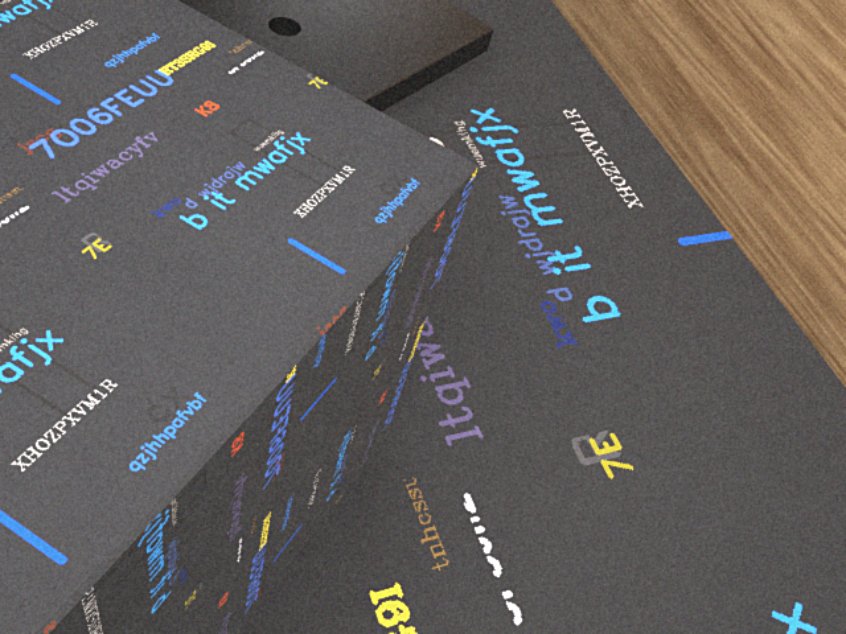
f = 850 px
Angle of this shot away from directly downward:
41 degrees
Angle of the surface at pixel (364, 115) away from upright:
90 degrees
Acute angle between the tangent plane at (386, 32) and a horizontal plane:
0 degrees
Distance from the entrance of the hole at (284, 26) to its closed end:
0.2 in
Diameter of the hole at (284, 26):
0.5 in
